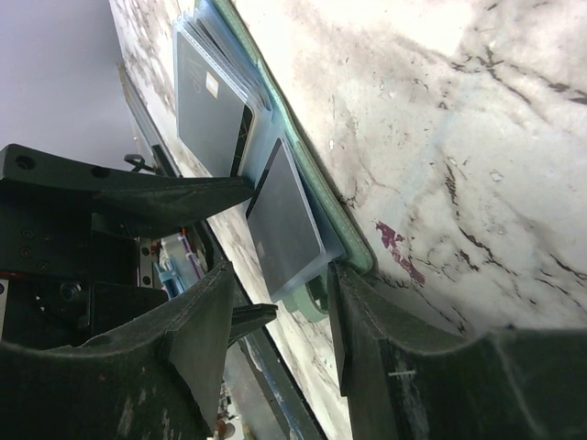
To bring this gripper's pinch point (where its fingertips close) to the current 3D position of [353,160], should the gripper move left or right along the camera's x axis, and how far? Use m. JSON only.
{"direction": "right", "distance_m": 0.026}

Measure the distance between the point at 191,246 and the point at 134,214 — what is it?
27.6 centimetres

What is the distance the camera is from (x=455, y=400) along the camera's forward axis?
41 millimetres

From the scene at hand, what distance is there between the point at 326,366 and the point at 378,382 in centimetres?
16.2

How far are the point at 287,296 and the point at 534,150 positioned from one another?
5.87 inches

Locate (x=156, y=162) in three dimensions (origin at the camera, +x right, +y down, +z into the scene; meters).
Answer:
(-0.198, -0.085, 0.506)

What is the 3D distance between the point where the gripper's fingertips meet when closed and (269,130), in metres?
0.063

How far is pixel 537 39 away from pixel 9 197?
21.3 centimetres

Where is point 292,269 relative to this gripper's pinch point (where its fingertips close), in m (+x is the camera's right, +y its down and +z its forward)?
(0.004, 0.003, 0.021)

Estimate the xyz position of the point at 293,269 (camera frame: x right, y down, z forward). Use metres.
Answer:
(-0.002, 0.022, 0.170)

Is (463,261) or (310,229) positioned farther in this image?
(310,229)

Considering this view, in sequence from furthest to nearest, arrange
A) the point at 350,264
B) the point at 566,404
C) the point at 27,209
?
1. the point at 27,209
2. the point at 350,264
3. the point at 566,404

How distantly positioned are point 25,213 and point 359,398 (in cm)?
17.9

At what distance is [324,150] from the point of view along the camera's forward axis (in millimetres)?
140

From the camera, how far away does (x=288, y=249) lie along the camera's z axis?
17.2 cm

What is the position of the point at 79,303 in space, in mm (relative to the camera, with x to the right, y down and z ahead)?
(-117, 44, 192)

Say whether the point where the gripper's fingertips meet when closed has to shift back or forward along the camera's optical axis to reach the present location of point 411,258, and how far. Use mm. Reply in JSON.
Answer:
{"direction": "back", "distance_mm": 33}

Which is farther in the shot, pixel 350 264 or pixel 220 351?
pixel 350 264

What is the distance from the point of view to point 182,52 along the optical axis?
0.170 meters

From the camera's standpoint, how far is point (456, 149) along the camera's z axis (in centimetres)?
8.8

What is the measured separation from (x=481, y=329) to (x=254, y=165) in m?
0.129

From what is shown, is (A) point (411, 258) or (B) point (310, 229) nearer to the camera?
(A) point (411, 258)

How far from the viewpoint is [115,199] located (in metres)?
0.192

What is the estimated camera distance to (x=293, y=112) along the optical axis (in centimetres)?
15.0

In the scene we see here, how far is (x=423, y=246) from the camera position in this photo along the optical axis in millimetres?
110

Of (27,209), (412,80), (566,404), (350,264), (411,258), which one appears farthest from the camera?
(27,209)

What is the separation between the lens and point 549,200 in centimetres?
7.3
